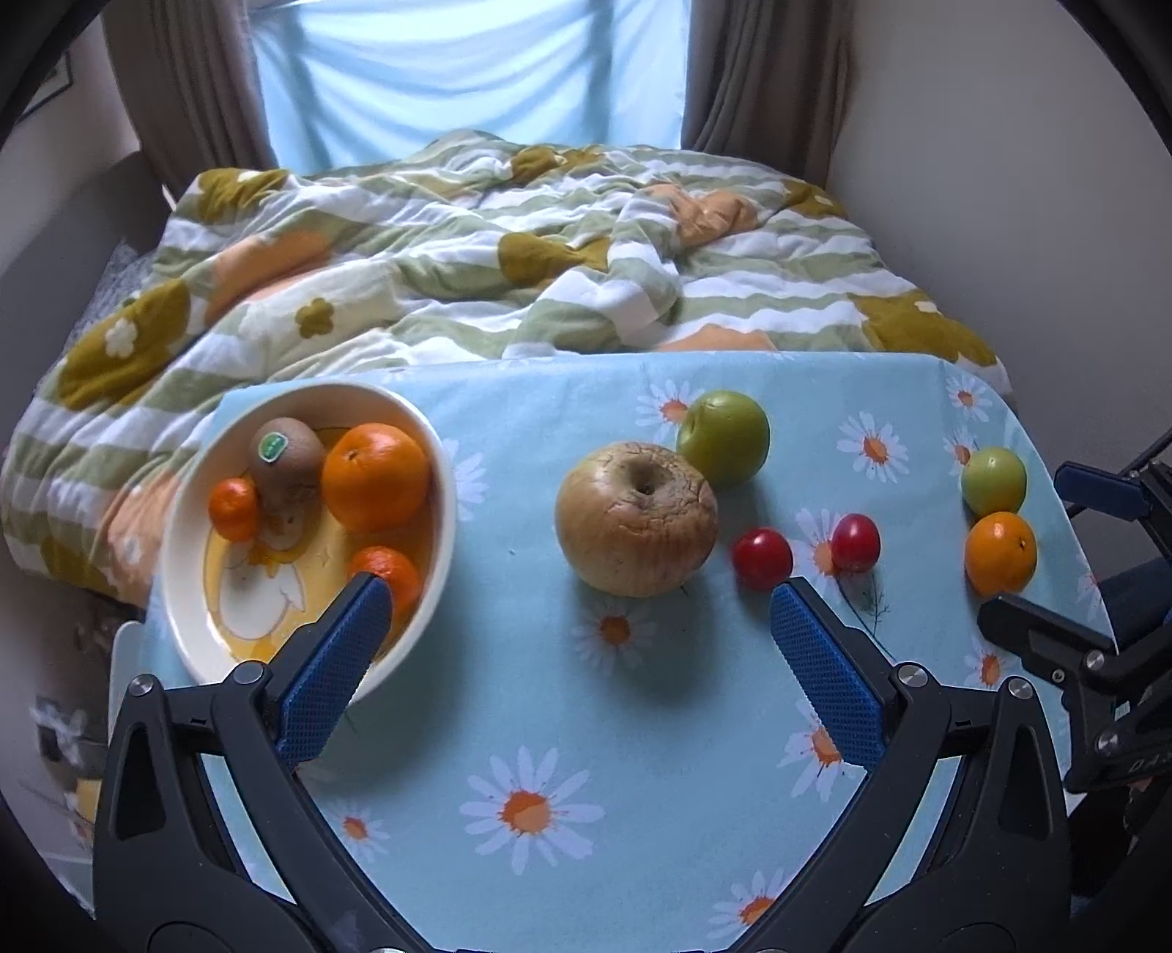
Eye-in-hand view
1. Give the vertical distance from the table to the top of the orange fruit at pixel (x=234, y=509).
around 1.7 inches
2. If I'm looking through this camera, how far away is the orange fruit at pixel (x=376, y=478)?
around 7.7 inches
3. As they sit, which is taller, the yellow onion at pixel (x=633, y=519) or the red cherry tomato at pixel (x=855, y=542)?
the yellow onion
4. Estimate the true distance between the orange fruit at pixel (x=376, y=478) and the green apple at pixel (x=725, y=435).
around 6.8 inches
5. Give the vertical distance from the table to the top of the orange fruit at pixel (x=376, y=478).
around 2.1 inches
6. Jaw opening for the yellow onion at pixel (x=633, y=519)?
around 2.7 inches
